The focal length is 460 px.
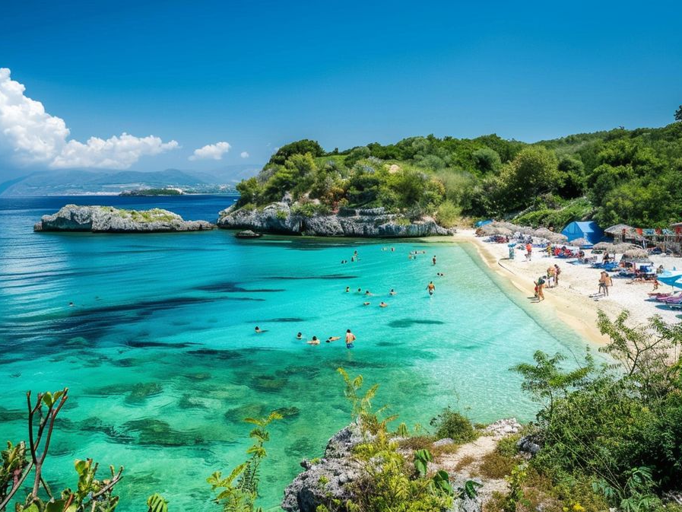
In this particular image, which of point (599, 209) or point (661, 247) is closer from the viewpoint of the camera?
point (661, 247)

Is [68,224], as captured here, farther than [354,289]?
Yes

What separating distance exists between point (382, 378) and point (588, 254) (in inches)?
1182

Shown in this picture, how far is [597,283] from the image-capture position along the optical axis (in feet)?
94.7

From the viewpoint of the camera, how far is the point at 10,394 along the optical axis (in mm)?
16985

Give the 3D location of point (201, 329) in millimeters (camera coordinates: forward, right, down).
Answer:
(24762, -7504, 3979)

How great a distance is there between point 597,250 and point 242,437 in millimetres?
32421

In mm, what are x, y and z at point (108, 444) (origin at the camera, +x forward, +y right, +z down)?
(13201, -6680, 5416)

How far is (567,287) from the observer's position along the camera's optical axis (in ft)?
95.4

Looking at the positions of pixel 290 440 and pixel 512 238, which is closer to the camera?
pixel 290 440

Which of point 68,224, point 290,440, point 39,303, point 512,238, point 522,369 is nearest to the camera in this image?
point 522,369

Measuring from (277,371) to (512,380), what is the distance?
9023 millimetres

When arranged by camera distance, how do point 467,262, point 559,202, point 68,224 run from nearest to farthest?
point 467,262 < point 559,202 < point 68,224

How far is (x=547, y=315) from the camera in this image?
79.6 feet

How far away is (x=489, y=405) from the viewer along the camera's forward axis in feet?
48.4

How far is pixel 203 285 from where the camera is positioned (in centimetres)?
3637

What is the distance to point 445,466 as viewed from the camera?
31.4ft

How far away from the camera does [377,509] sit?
22.4 feet

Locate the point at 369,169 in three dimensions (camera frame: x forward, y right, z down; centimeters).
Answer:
(7272, 461, -1378)

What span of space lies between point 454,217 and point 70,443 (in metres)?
60.2

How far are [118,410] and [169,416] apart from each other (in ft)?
6.44

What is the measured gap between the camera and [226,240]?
65.9 meters

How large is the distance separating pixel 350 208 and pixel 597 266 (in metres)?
40.6
